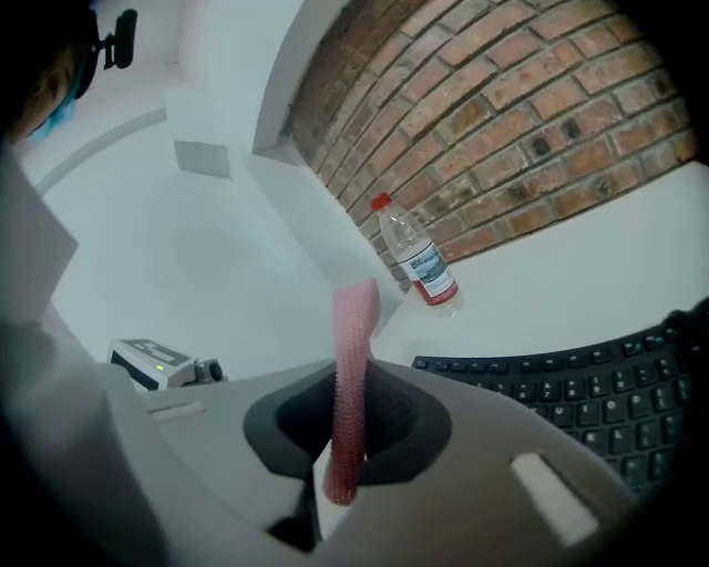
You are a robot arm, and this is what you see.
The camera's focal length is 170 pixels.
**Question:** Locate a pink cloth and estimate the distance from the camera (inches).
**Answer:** <352, 378>, 3 inches

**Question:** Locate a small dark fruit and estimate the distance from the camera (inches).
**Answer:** I can't see the small dark fruit here.

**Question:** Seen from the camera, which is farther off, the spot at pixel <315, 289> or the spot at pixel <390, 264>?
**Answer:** Of the spot at pixel <315, 289> and the spot at pixel <390, 264>, the camera is farther from the spot at pixel <390, 264>.

